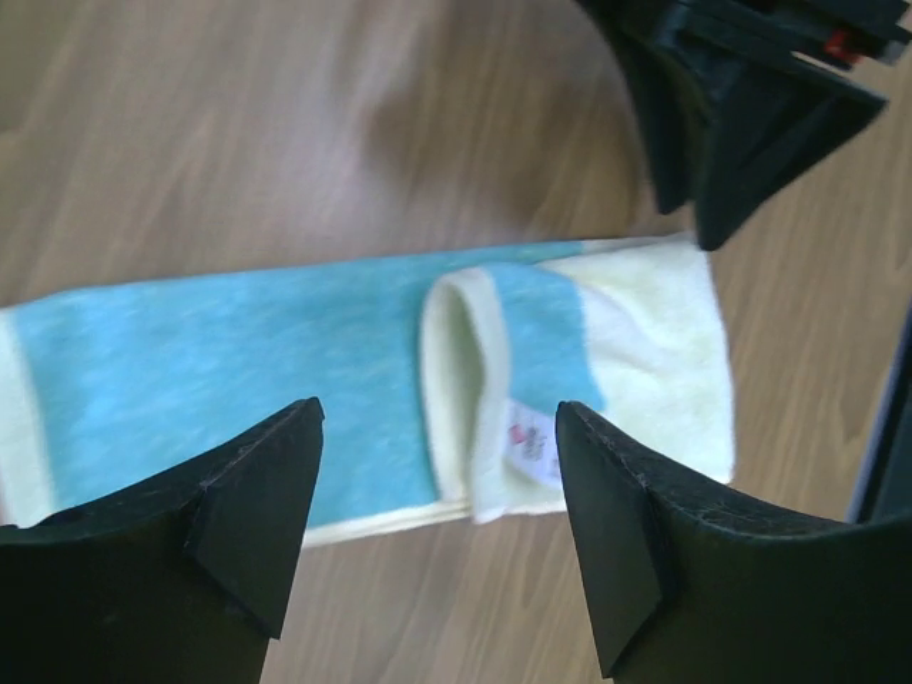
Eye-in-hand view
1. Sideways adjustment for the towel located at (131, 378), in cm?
13.2 cm to the left
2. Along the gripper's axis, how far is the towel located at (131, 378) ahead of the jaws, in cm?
~5.6 cm
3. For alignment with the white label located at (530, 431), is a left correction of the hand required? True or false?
False
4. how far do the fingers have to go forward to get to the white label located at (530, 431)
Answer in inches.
~2.1 in
